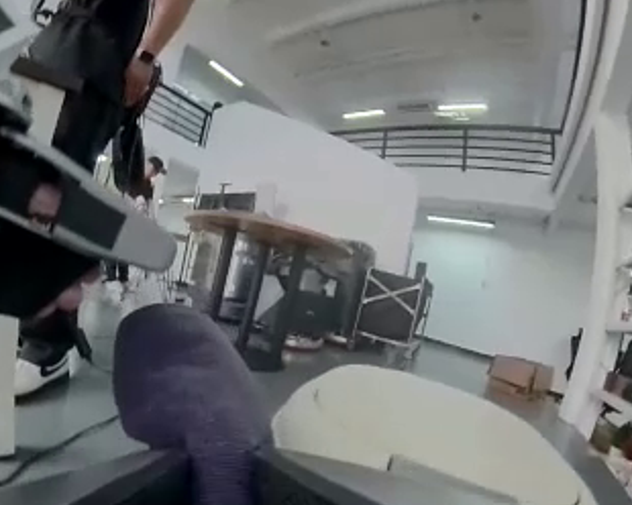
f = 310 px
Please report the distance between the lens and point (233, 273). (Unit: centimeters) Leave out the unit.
273.0
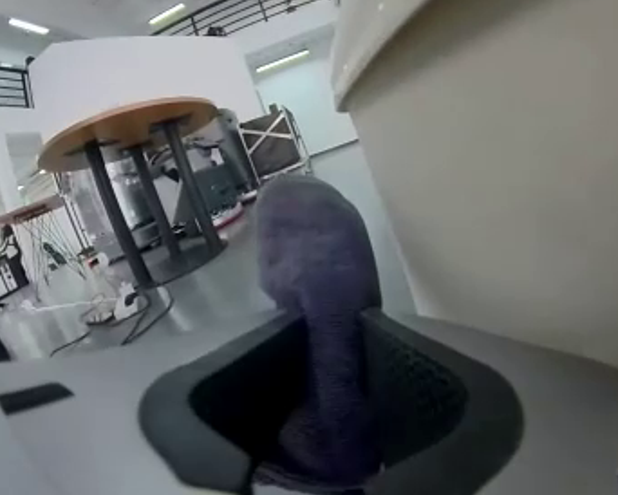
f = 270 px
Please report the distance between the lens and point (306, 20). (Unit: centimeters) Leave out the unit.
369.1
